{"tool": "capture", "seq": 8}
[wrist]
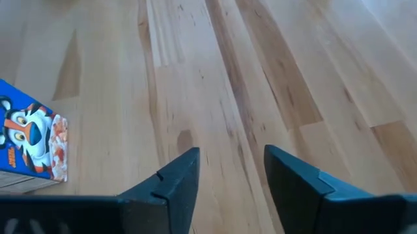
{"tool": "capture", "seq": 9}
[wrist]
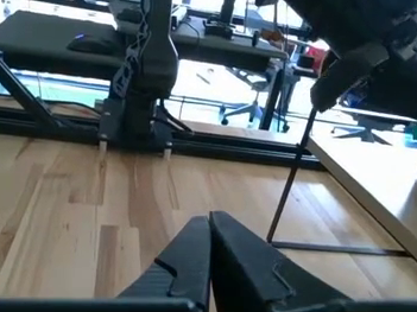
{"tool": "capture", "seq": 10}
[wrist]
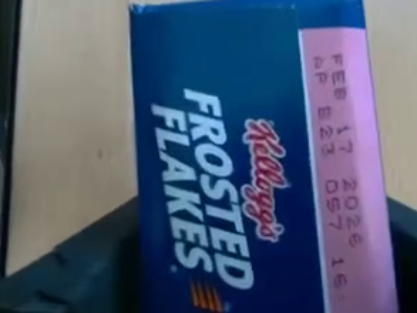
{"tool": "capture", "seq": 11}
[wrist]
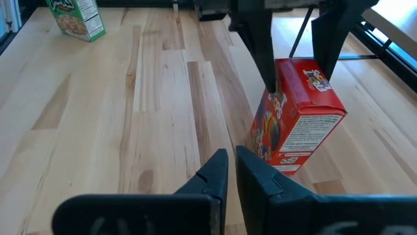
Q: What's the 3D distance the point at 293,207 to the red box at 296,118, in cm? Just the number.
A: 13.9
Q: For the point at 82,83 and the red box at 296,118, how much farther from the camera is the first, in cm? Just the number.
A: 16.2
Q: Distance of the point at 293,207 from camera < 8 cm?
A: yep
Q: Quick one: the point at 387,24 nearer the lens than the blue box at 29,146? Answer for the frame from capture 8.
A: nope
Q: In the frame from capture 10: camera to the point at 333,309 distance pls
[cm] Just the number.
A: 6.9
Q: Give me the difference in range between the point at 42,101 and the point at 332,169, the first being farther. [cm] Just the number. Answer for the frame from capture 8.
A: 4.4
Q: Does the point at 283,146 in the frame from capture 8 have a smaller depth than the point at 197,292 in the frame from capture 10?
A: nope
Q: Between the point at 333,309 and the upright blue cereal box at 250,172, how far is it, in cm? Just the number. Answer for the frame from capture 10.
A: 2.3
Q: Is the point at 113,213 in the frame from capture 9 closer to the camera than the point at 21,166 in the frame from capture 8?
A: nope
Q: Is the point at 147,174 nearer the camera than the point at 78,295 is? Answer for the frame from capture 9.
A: nope
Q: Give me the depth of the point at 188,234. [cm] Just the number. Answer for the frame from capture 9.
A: 8.8
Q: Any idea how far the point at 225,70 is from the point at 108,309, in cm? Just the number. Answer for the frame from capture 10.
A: 4.1
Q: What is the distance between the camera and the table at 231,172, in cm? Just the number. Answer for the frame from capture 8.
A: 21.2
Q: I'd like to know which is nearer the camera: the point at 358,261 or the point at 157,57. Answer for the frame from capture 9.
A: point at 358,261
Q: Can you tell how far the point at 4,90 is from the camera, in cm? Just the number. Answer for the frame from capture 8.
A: 16.7
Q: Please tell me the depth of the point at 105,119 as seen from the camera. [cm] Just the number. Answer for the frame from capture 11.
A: 29.4
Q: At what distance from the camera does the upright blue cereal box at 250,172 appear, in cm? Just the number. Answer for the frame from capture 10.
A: 7.1
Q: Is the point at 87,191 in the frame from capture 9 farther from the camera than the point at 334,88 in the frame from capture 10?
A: yep
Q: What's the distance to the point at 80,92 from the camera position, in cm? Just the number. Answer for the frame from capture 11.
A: 32.3
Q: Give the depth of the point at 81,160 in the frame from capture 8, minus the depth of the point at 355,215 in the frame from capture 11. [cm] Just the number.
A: 18.6
